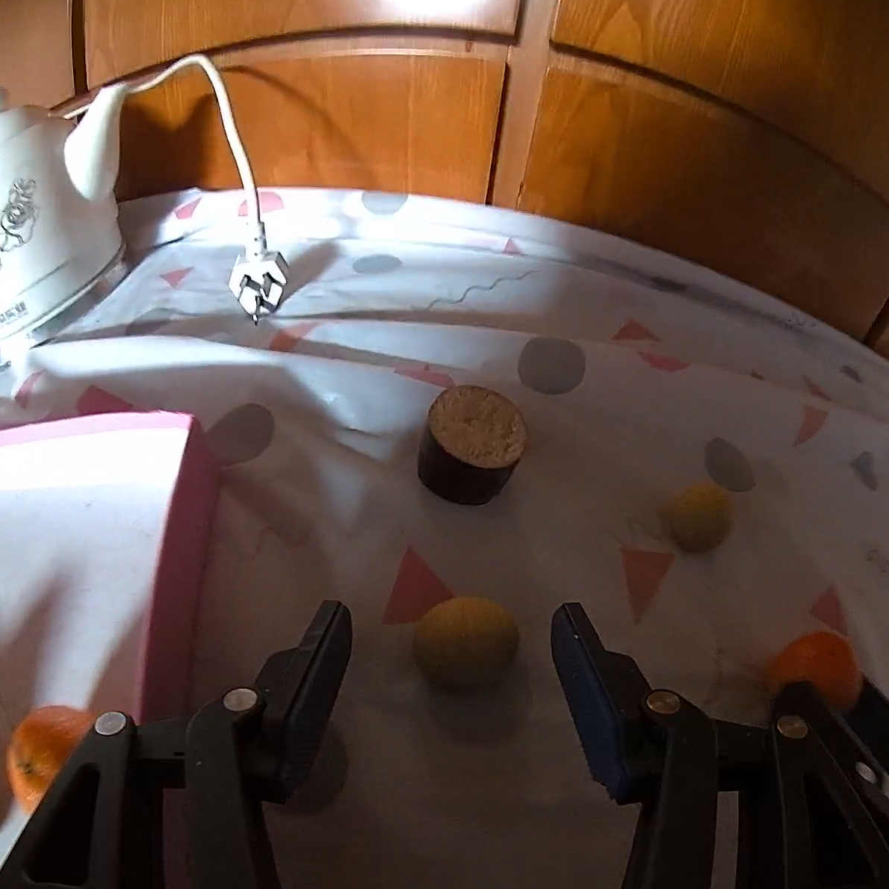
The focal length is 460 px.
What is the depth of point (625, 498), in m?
0.176
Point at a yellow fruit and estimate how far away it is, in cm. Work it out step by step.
Position in the image: (468, 641)
Opposite edges: (413, 642), (518, 642)
Size in the image = 518 - 413 = 105 px
Real size ≈ 2.9 cm
Depth = focal length · real size / size in the image = 460 · 2.9 / 105 = 12.7 cm
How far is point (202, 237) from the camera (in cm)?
27.0
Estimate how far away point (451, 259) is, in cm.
26.7
